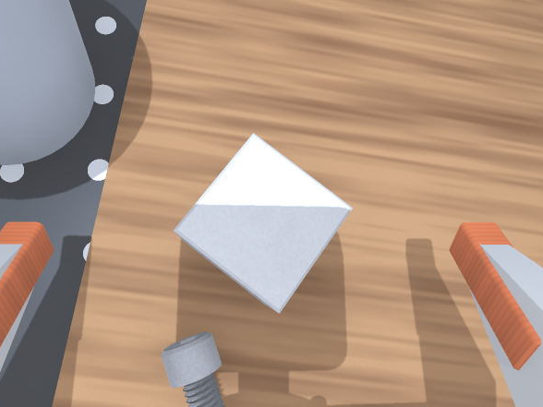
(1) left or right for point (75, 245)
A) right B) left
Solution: B)
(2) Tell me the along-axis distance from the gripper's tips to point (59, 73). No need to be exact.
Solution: 1 in
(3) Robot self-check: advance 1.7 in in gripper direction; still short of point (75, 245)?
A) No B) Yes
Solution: A)
